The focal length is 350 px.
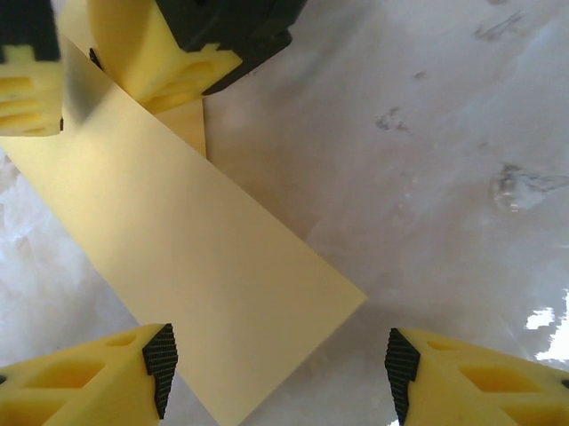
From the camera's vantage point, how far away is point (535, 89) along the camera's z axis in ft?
0.311

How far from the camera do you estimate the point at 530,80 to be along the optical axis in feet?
0.313

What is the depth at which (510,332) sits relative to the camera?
9.7 centimetres

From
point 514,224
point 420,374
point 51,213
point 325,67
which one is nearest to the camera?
point 420,374

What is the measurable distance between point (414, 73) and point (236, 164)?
6.7 centimetres

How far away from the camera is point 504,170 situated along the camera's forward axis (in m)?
0.098

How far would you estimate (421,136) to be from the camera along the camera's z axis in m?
0.106

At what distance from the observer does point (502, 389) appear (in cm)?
7.0

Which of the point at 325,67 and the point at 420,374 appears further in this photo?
the point at 325,67

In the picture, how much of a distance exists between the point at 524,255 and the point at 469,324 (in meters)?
0.025

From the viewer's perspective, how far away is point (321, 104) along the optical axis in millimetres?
118

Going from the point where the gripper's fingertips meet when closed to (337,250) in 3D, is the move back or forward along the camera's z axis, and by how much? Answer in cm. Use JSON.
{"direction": "forward", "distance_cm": 2.2}

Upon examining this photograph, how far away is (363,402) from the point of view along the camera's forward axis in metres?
0.112

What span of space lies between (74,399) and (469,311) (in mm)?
99

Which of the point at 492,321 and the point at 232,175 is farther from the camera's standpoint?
the point at 232,175

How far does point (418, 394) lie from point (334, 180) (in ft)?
0.217

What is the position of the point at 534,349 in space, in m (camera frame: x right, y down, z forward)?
(0.070, 0.036, 0.095)

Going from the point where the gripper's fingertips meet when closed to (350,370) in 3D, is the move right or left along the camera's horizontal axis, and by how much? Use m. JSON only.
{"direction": "right", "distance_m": 0.023}

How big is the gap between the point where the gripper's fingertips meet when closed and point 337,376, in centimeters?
3.4

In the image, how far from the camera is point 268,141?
12.6 cm

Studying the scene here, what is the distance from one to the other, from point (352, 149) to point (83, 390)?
95mm

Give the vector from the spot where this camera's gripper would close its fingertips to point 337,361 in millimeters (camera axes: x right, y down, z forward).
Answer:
(19, 14, 22)

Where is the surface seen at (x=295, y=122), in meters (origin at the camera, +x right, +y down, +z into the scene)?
(0.006, -0.033, 0.122)

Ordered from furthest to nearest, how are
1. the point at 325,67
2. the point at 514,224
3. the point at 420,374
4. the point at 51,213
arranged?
the point at 51,213 > the point at 325,67 > the point at 514,224 > the point at 420,374

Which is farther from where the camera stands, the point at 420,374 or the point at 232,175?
the point at 232,175

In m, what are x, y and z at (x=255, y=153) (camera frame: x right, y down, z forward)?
(-0.008, -0.023, 0.128)
